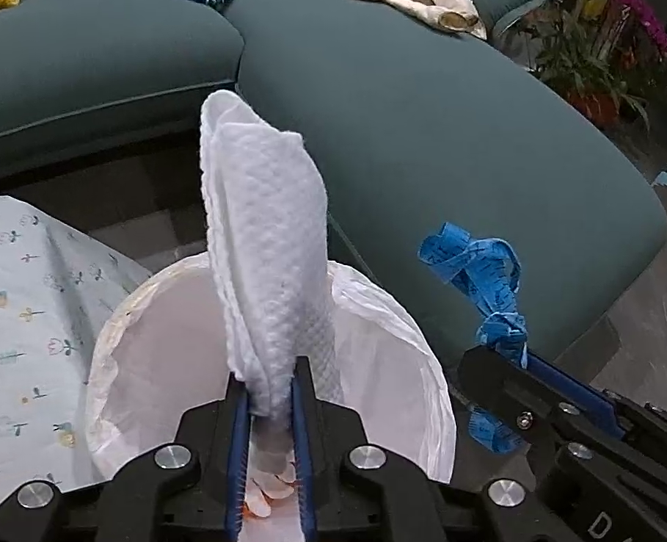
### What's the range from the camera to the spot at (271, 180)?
Its depth is about 0.111 meters.

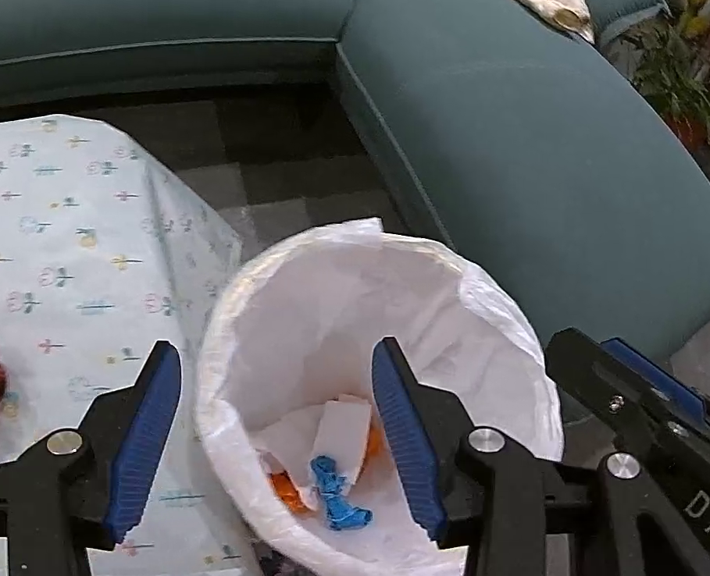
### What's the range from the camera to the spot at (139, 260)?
Its depth is about 0.311 meters.

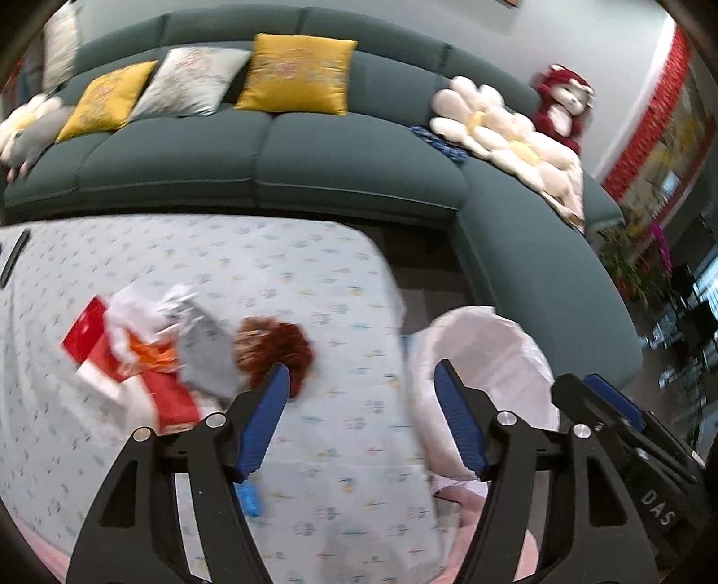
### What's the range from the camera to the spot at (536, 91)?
Its depth is about 1.103 meters.

